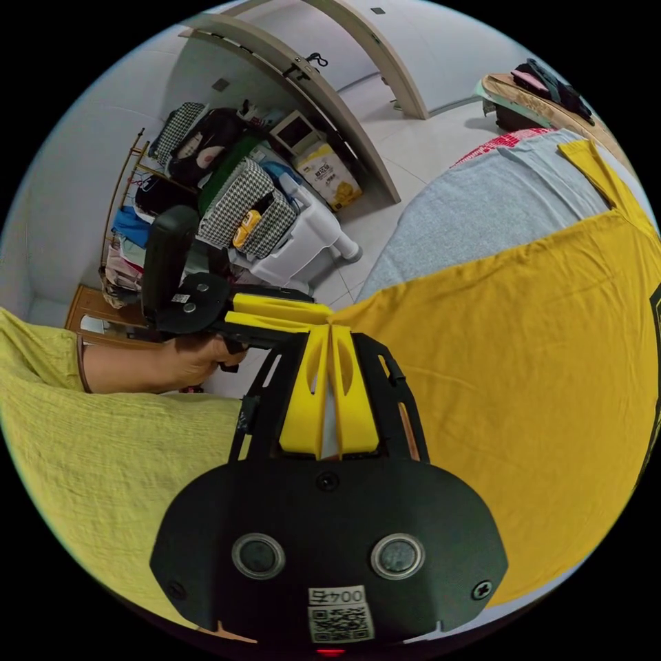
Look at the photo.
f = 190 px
Would you say the spot at 403,248 sits under 0.6 m away from the camera? Yes or no?
yes

Would you say the spot at 361,271 sits under 0.6 m away from the camera? Yes or no?
no

Would you say the spot at 292,215 sits under 2 m away from the camera? Yes or no?
yes

Would you say the spot at 266,277 sits under 0.6 m away from the camera? Yes or no?
no

Would you say the spot at 429,386 sits under 0.1 m away from the camera? Yes or no?
no

Would you say the spot at 298,245 sits under 0.5 m away from the camera? Yes or no?
no

How far does the spot at 434,339 lie from the point of view of this shot?
0.224 m

